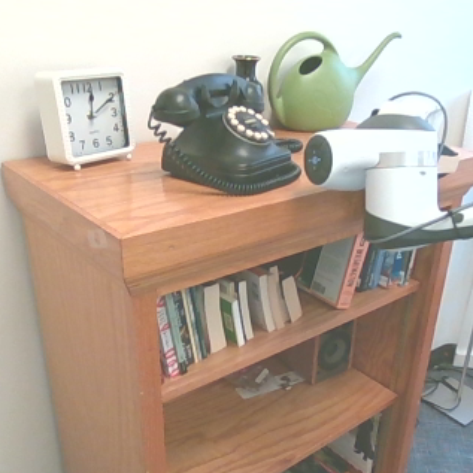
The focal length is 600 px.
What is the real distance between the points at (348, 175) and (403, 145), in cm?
8.9
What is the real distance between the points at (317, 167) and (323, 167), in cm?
1.3
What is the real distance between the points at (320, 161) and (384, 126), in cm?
9.7
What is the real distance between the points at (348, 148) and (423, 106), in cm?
18.3
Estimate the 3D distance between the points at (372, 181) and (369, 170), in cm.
1.6
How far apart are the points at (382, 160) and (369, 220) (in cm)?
8.2
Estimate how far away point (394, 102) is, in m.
0.903
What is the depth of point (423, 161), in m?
0.779
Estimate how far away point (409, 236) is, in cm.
79.3
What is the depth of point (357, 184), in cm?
86.5
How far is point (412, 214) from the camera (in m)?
0.788
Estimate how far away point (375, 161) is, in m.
0.792
